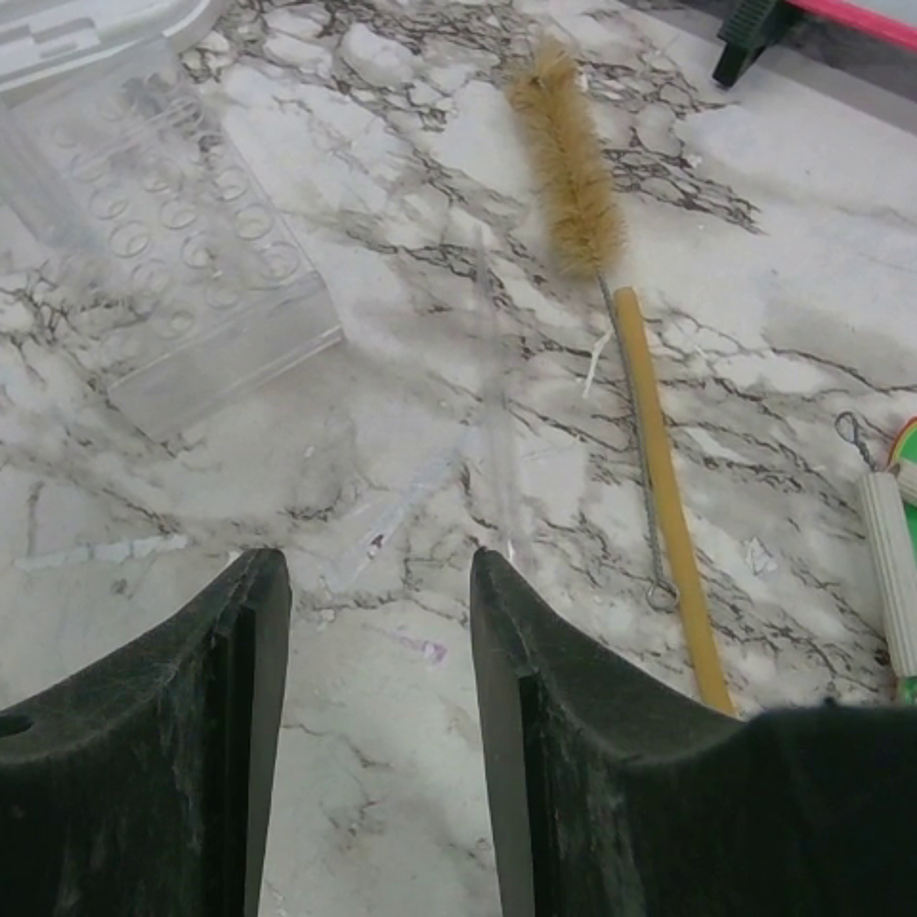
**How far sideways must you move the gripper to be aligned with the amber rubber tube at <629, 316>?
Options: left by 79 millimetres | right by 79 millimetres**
right by 79 millimetres

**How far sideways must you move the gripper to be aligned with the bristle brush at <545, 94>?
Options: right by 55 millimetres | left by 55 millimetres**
right by 55 millimetres

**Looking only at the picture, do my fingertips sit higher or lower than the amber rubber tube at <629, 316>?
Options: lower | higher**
lower

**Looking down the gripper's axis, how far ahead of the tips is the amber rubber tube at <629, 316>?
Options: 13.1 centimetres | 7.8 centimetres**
13.1 centimetres

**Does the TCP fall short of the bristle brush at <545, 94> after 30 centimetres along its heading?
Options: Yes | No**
No

